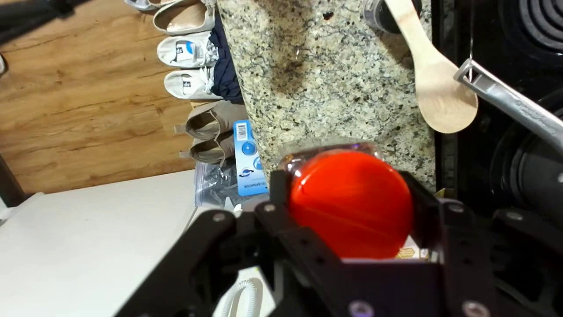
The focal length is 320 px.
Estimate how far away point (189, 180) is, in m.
1.408
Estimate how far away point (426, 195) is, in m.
0.137
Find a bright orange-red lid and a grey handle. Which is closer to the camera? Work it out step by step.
Bright orange-red lid: at (350, 201), depth ≈ 13.9 cm
Grey handle: at (491, 89), depth ≈ 30.7 cm
Compare the depths: 13.9 < 30.7
Closer: bright orange-red lid
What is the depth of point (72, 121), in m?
1.454
